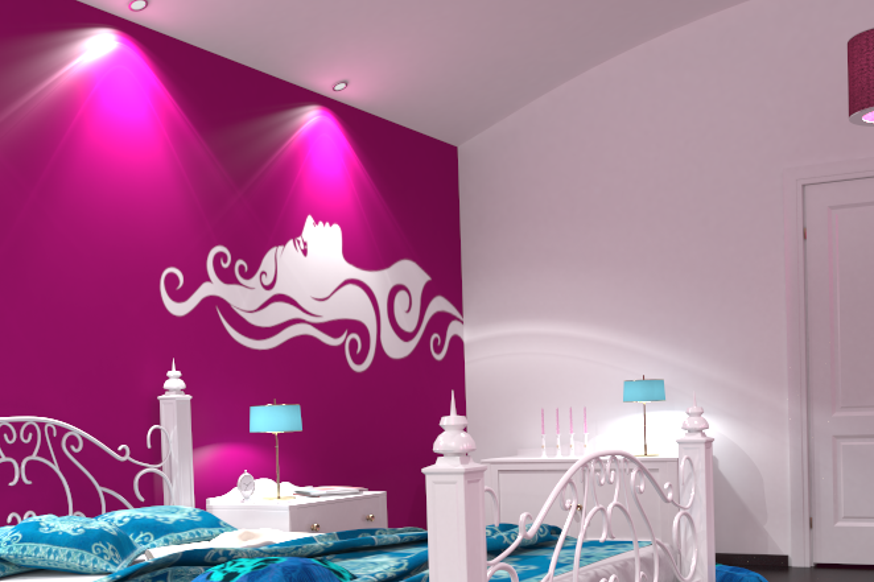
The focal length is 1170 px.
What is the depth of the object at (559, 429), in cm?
657.9
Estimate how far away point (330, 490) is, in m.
5.307
